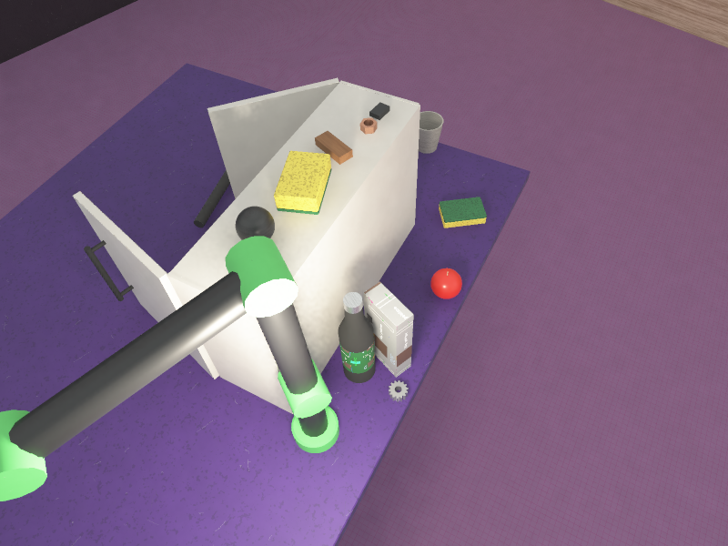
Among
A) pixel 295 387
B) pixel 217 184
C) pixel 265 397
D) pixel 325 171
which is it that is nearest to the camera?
pixel 295 387

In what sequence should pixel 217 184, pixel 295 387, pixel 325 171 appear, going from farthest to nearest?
pixel 217 184 → pixel 325 171 → pixel 295 387

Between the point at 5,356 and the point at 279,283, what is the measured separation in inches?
32.42

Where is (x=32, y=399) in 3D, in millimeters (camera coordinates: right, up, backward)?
(-616, -236, -1075)

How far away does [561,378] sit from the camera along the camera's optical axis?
6.847ft

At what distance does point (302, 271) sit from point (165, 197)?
0.68m

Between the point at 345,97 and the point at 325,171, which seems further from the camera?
the point at 345,97

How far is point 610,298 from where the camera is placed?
2.28 metres

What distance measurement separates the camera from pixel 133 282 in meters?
1.06

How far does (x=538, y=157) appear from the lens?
9.108ft

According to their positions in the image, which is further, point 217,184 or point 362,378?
point 217,184

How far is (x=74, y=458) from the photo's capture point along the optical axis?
1.00 m

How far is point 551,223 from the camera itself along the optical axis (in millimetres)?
2526

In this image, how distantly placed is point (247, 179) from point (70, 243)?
45.1 centimetres

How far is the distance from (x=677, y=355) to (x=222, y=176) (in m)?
1.75

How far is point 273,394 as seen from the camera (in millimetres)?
1006

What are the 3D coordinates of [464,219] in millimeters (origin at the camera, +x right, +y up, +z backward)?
(221, 117, -1269)

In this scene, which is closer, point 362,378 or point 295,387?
point 295,387

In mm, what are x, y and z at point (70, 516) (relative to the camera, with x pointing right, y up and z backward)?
(-480, -398, -947)

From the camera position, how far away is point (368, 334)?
0.96 m

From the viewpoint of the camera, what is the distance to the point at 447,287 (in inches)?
44.50

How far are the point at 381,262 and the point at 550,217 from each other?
159.8 centimetres

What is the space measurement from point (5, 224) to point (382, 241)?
898mm
